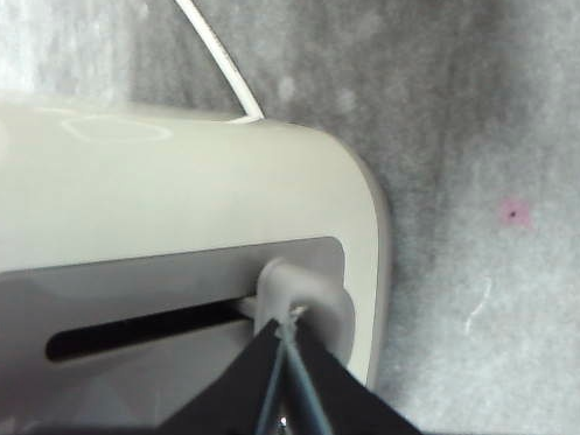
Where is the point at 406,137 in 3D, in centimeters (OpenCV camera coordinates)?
(4.7, -3.2, 21.1)

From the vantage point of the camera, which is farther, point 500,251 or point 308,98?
point 308,98

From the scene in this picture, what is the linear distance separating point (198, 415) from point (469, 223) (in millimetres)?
140

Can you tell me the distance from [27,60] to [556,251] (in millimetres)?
505

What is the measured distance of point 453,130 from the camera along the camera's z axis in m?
0.196

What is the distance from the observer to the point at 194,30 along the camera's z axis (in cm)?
31.1

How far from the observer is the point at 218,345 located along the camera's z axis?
0.143m

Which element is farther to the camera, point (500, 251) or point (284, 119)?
point (284, 119)

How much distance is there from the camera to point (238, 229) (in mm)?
144

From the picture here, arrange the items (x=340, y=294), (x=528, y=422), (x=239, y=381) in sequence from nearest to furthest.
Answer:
(x=239, y=381) < (x=340, y=294) < (x=528, y=422)

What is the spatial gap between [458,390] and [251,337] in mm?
95

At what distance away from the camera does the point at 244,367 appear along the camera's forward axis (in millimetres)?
100

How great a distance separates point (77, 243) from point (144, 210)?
0.018 metres

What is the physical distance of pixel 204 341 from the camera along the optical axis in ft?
0.458

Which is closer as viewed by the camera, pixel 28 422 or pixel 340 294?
pixel 28 422

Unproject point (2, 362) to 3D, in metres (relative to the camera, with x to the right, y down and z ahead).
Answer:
(-0.057, 0.029, 0.106)

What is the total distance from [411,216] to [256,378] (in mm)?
131

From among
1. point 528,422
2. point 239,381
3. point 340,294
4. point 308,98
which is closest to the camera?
point 239,381

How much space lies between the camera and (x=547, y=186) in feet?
0.568

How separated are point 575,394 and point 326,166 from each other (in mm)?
111

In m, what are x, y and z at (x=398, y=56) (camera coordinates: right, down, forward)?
(0.043, -0.064, 0.211)

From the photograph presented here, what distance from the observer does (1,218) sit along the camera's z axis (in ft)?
0.350

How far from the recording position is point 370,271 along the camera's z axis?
18.6 centimetres
